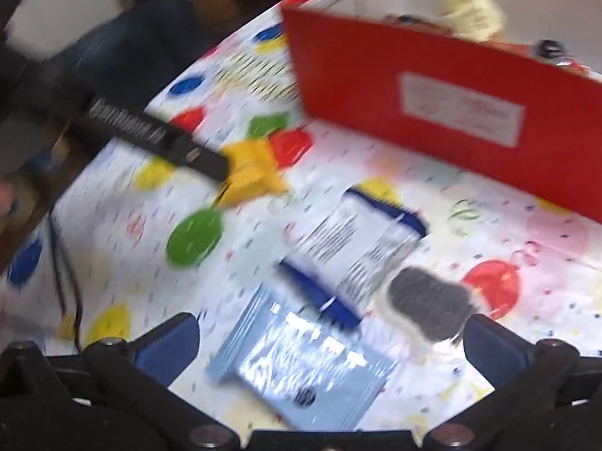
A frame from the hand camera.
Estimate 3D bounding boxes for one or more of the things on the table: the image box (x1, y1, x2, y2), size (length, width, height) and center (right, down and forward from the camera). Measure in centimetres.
1. white and blue packet: [278, 188, 427, 330]; [7.9, 5.9, 1.8]; [3.1, 1.8, 24.7] cm

